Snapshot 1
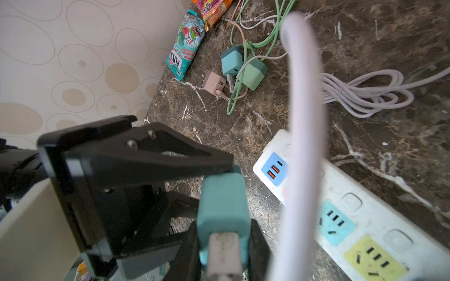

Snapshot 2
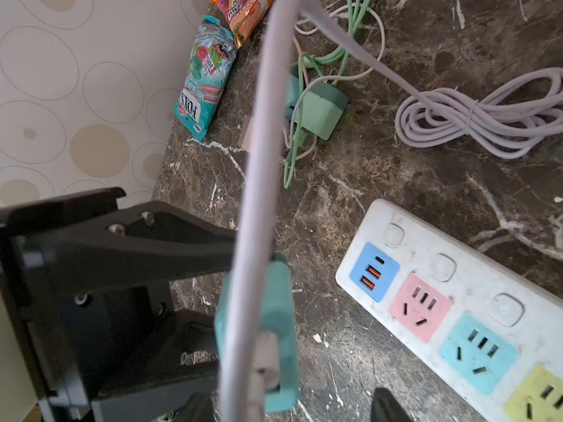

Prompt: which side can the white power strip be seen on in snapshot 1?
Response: right

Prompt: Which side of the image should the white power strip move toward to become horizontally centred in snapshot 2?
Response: left

